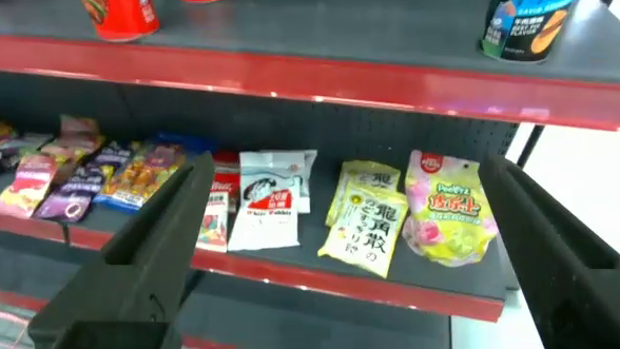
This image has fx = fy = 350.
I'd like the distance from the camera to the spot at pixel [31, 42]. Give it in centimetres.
45.2 centimetres.
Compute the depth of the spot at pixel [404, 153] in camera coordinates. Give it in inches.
31.9 inches.
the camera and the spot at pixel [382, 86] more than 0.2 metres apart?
Yes.
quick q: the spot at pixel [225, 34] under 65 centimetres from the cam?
Yes.
